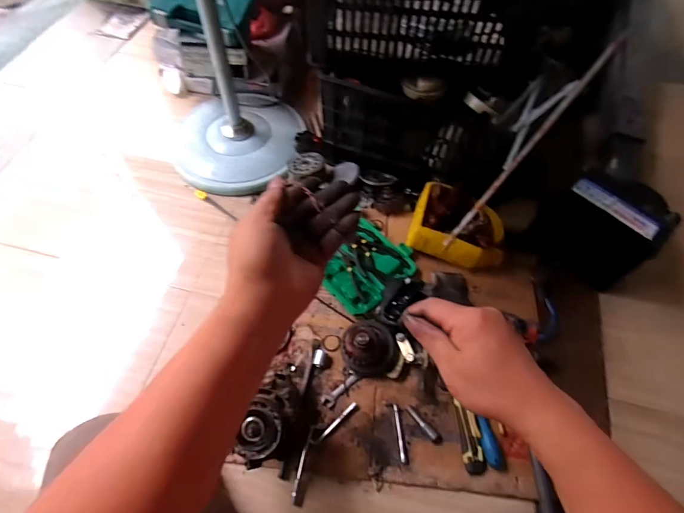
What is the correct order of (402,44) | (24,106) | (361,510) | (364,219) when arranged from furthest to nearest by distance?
(24,106) > (364,219) > (402,44) > (361,510)

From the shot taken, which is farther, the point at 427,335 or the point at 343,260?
the point at 343,260

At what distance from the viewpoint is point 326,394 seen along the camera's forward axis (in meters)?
0.809

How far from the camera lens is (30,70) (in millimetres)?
1422

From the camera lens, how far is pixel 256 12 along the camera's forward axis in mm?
1224

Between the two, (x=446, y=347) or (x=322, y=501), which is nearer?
(x=446, y=347)

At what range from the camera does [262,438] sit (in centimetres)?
60.6

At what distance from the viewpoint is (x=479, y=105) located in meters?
0.969

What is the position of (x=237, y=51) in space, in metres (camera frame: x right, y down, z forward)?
(-0.294, -0.574, 1.093)

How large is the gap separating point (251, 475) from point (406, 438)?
302 millimetres

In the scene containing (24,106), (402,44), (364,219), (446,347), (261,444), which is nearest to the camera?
(446,347)

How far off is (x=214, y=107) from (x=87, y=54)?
71.5cm

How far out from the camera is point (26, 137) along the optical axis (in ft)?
4.142

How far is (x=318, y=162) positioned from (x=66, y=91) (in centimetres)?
102.4

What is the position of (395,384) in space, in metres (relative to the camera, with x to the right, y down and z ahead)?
(0.111, 0.267, 0.812)

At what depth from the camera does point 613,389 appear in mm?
1037

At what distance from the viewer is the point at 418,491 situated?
725 millimetres

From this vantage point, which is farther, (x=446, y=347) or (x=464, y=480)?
(x=464, y=480)

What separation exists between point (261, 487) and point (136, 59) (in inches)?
61.01

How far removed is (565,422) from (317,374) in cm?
61.2

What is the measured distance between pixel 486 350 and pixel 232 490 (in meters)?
0.633

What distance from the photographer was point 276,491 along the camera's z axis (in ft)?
2.349

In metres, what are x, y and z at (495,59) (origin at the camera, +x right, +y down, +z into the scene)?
(0.346, -0.445, 0.875)
